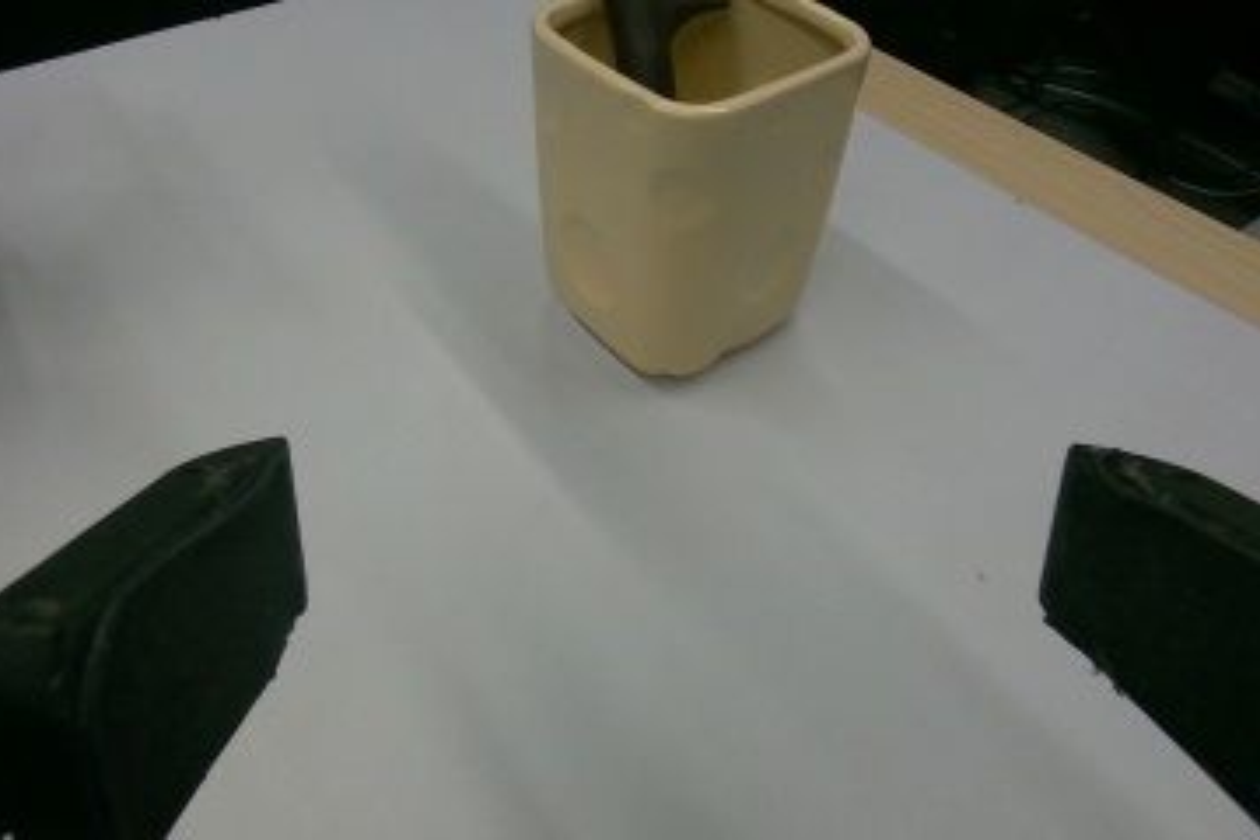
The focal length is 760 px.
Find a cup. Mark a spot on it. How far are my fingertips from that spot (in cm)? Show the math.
Where the fingertips would meet: pixel (664, 463), depth: about 11.2 cm
Cup: pixel (687, 194), depth: about 21.1 cm
Forward = object depth - fingertip depth = 21.1 - 11.2 = 9.9 cm
Right of the fingertips: about 1.4 cm
Down from the fingertips: about -6.9 cm
Total distance = sqrt(forward^2 + right^2 + down^2) = sqrt(9.9^2 + 1.4^2 + (-6.9)^2) = 12.1 cm
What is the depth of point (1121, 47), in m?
1.480
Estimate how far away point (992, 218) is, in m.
0.344
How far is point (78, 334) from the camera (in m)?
0.298
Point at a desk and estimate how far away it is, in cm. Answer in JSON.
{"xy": [1125, 211], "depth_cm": 38.4}
